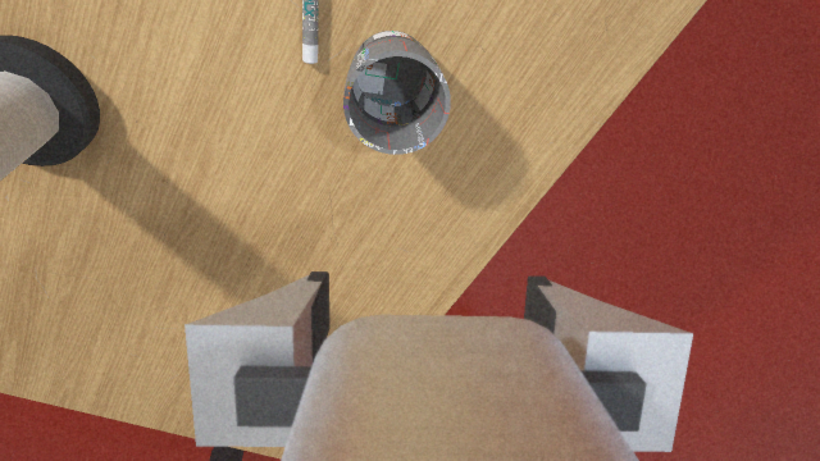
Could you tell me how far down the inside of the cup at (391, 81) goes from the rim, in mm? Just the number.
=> 67
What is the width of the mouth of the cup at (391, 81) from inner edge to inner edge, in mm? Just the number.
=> 61
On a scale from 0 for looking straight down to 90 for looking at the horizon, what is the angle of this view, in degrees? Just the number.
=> 35
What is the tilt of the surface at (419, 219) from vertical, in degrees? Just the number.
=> 90
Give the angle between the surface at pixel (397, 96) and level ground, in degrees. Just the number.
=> 0
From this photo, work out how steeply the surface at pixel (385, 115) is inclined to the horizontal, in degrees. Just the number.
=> 84
